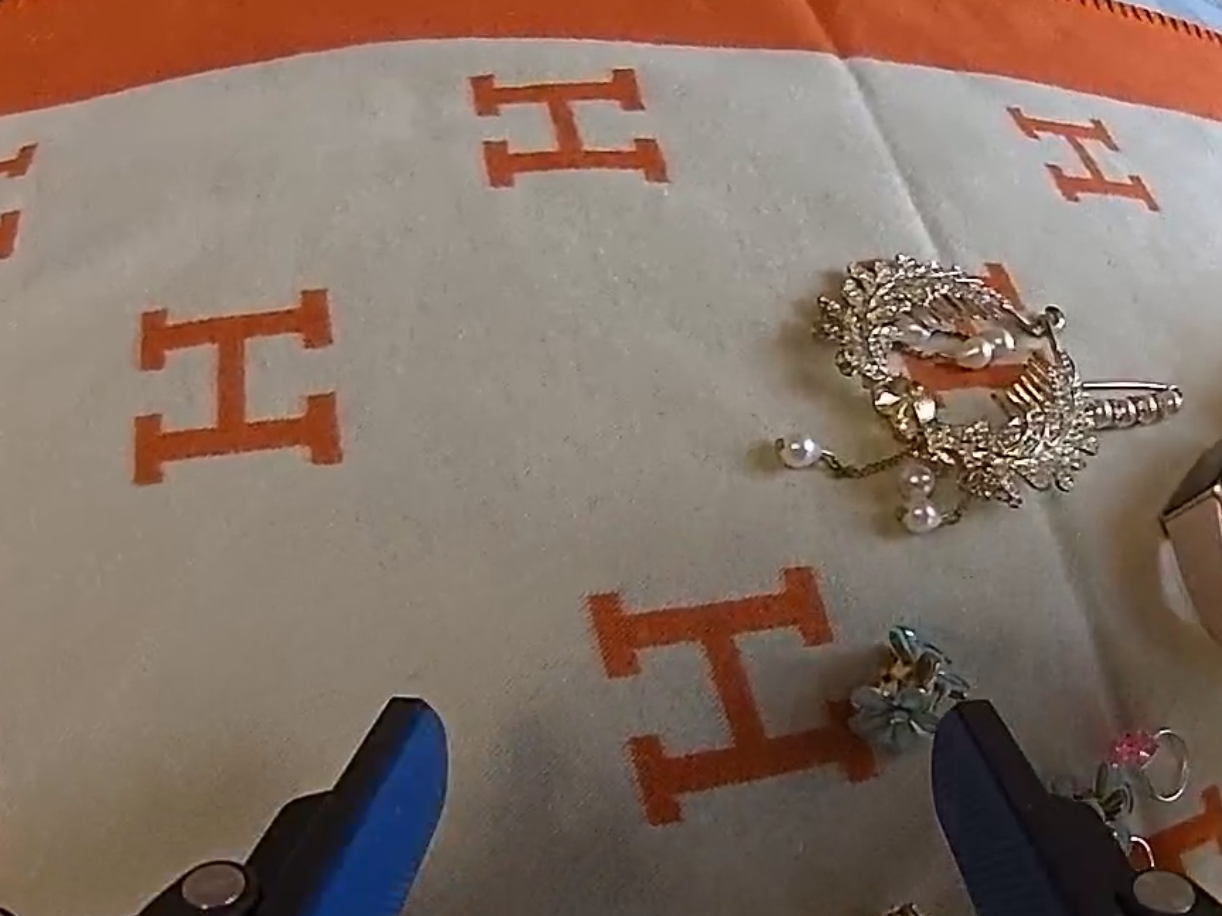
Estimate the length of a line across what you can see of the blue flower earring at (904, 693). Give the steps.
True size ≈ 2.2 cm
Edge pixels: (869, 741), (938, 649)
Size in the image = √((938 − 869)² + (741 − 649)²) = 115 px
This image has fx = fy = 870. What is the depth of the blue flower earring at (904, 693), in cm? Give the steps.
Depth = focal length × true size / size in the image = 870 × 2.2 / 115 = 16.6 cm
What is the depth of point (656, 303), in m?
0.194
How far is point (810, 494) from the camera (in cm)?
18.2
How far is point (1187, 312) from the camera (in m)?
0.236
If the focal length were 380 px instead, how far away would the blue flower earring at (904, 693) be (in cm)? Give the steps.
Depth = focal length × true size / size in the image = 380 × 2.2 / 115 = 7.3 cm
